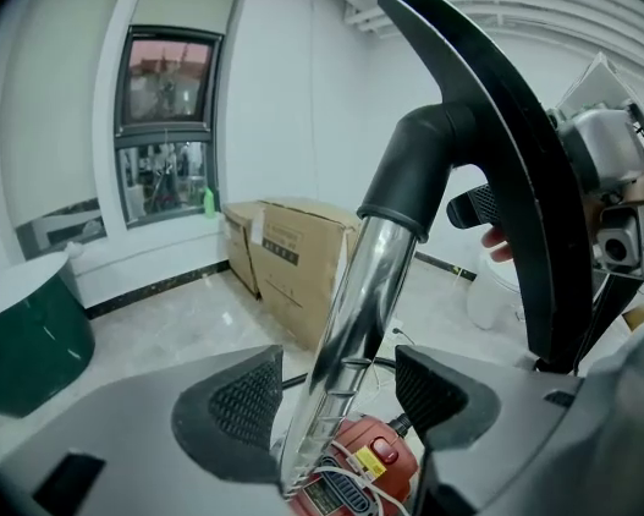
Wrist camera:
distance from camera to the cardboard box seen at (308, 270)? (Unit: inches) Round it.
Somewhere near 25 inches.
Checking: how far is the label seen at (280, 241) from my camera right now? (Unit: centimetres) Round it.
The label seen at (280, 241) sits about 71 centimetres away.
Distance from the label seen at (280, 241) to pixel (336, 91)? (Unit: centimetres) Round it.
It comes to 175 centimetres.
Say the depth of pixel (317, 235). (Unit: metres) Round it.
It's roughly 0.59 metres from the lens.
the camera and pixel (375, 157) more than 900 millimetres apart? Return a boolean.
true
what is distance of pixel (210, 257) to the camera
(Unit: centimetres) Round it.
Somewhere near 132 centimetres.
